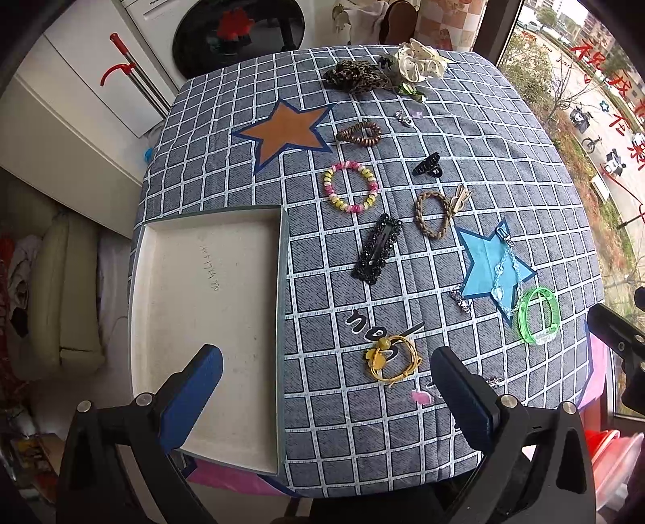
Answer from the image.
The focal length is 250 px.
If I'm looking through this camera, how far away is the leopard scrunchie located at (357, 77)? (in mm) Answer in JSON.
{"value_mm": 297}
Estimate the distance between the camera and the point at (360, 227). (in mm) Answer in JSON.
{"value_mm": 275}
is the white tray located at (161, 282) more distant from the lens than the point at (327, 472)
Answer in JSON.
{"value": true}
